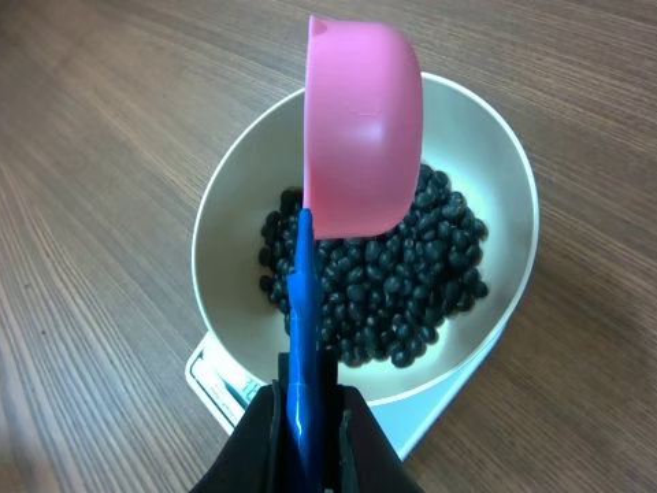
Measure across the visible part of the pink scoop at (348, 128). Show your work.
True span: about 3.7 cm
Edge pixels: (304, 128), (422, 128)
Apparent span = 422 - 304 = 118 px
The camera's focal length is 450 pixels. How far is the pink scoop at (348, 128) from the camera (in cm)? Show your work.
Depth = focal length * true span / apparent span = 450 * 3.7 / 118 = 14.1 cm
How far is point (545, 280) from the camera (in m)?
0.260
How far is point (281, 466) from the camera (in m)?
0.074
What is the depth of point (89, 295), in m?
0.407
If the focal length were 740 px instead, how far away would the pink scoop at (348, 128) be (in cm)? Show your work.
Depth = focal length * true span / apparent span = 740 * 3.7 / 118 = 23.2 cm
